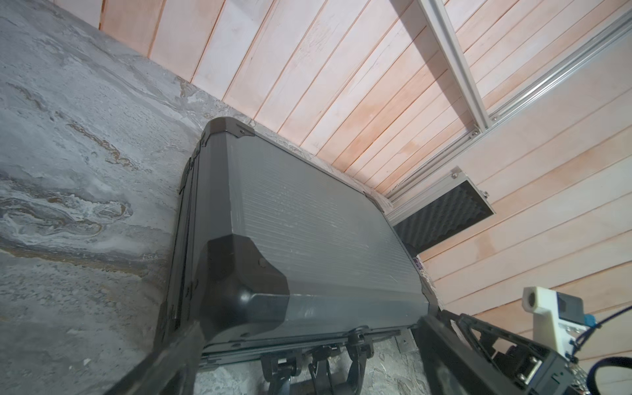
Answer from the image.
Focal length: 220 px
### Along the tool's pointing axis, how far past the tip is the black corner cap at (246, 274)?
4.1 centimetres

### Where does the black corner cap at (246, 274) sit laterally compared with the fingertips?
Left by 3.9 centimetres

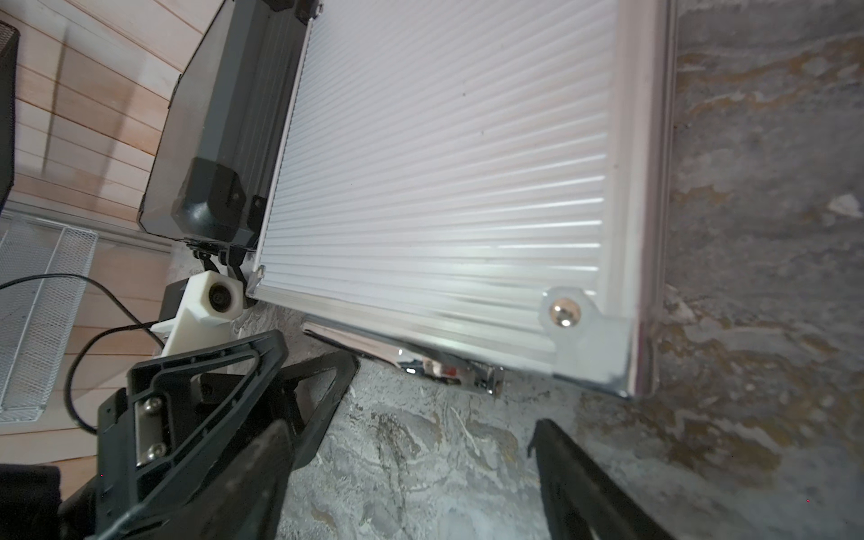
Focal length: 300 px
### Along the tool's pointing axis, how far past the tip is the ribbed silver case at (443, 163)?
5.0 centimetres

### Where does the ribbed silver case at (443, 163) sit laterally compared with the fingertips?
Right by 0.9 centimetres

